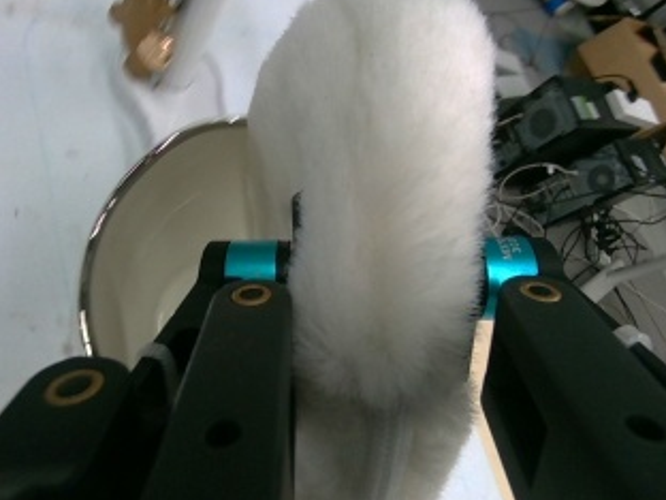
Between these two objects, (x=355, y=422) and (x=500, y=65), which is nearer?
(x=355, y=422)

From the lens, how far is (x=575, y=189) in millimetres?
1453

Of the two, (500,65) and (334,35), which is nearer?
(334,35)

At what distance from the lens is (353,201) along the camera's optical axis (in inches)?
3.31

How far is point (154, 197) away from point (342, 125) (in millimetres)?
106

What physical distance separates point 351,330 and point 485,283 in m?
0.03

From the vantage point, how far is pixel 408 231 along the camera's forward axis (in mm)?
81

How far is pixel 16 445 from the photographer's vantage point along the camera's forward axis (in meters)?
0.05

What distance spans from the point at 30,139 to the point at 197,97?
8.9 centimetres

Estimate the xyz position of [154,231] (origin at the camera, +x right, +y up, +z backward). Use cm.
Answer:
(-6.9, 0.7, -18.0)

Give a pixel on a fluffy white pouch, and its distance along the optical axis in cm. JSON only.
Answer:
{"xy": [376, 197], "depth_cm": 8.3}

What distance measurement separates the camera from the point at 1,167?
0.20m

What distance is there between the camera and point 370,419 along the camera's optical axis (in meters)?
0.08

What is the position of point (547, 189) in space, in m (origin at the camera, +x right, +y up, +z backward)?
(0.686, 0.195, -1.481)

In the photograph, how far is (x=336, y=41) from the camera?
0.295 feet

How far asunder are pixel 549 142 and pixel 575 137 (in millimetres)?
78

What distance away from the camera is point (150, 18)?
0.21m

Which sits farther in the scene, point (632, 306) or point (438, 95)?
point (632, 306)
